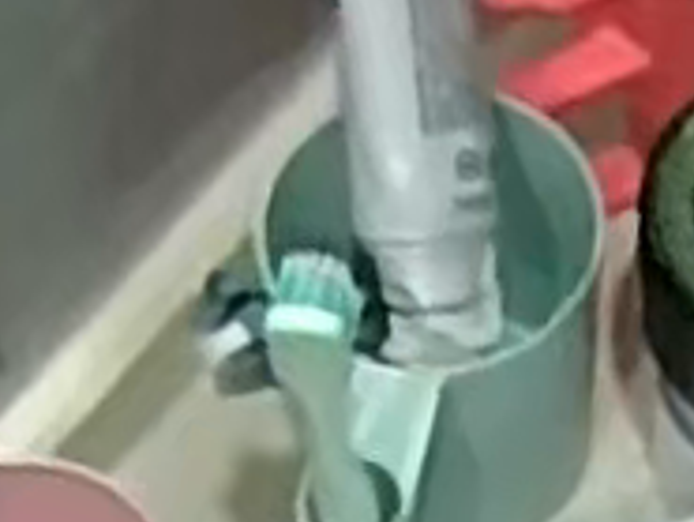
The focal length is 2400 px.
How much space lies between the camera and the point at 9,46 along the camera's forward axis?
0.515 m

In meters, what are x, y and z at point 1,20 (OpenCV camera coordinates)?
(-0.072, -0.050, 0.511)

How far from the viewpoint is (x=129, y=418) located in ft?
1.966

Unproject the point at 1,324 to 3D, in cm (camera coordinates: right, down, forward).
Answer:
(-7.9, 1.5, 55.7)

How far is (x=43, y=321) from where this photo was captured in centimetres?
56.8

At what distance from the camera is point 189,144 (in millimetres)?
573

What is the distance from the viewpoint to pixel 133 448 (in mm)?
595

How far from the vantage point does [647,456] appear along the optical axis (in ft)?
1.979

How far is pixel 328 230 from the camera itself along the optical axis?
21.43 inches

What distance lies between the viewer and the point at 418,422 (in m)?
0.499

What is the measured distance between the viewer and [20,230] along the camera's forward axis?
544 mm

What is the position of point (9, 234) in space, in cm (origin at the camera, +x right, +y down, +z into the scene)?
(-7.5, -0.6, 54.2)
